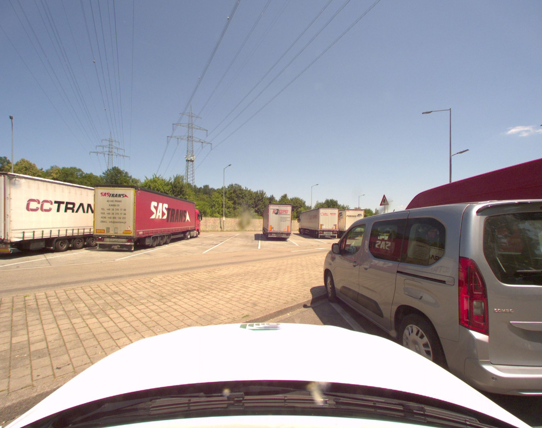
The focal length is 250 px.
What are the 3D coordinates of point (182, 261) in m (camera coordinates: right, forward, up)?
(-4.15, 11.28, -2.17)

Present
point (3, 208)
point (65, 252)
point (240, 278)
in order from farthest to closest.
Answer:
1. point (65, 252)
2. point (3, 208)
3. point (240, 278)

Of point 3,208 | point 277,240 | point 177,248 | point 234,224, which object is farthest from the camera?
point 234,224

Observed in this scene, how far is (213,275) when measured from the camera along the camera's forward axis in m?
7.10

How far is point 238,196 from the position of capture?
5780 centimetres

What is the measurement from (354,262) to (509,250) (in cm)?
191

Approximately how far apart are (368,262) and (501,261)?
1.46 m

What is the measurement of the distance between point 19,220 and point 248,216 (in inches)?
1814

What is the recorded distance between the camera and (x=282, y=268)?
862cm

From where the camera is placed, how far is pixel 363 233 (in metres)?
3.93

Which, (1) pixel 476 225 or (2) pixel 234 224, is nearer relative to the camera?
(1) pixel 476 225

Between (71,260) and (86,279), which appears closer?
(86,279)

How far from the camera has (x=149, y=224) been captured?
16535mm

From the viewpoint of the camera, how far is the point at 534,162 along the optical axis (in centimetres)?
400

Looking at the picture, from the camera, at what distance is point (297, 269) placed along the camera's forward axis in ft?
28.0

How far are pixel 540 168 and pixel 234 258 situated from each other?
1074cm

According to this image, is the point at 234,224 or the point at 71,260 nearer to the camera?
the point at 71,260

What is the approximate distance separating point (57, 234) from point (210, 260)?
9.60m

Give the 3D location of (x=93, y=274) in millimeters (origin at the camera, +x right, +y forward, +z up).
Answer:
(-5804, 7699, -1944)

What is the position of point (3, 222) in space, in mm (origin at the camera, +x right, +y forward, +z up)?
(-12284, 10711, -359)

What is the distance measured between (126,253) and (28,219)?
474 cm

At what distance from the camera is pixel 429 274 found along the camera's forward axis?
7.84ft

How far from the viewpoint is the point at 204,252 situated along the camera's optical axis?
15596 mm
